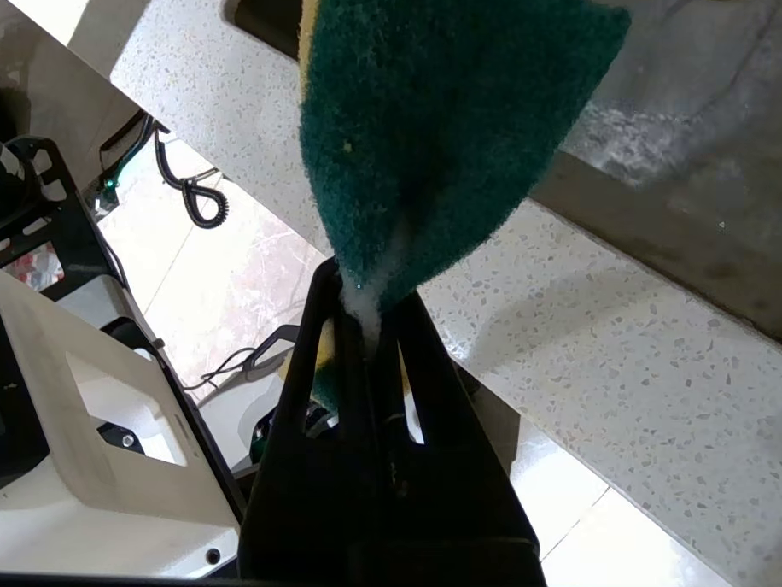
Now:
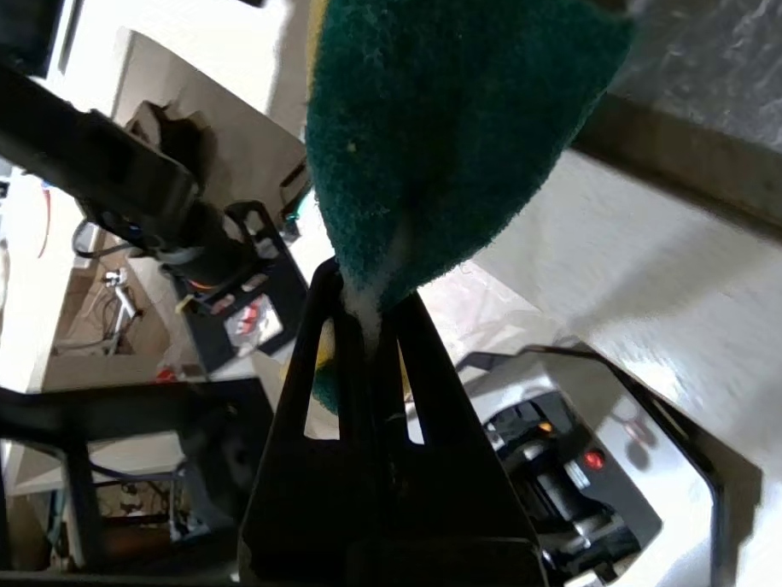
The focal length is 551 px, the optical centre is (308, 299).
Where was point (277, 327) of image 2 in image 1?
[60, 273]
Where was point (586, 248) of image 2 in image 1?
hidden
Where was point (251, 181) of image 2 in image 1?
[67, 142]
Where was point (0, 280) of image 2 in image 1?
out of view
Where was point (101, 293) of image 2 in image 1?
out of view
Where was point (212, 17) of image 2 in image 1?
out of view
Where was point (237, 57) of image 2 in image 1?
out of view
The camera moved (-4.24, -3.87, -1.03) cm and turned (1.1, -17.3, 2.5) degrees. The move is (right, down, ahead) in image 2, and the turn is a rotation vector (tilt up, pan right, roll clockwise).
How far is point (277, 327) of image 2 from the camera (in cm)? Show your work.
Same point in image 1: (60, 273)
Lens distortion: small
With the camera's turn undone = (60, 273) rotated by (-1.1, 17.3, -2.5) degrees = (240, 292)
Shift in x = 240 − 277 = -37 px
Pixels from centre = 240 − 308 = -68 px
Depth = (focal length × move right − pixels from centre × move ahead) / shift = (551 × (-4.24) − (-68) × (-1.03)) / (-37) = (-2336.24 − 70.04) / (-37) = -2406.28 / (-37) = 65.0 cm
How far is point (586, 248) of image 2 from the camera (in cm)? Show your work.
Same point in image 1: hidden, so can't triangulate
Depth by eye ≈ 36.1 cm
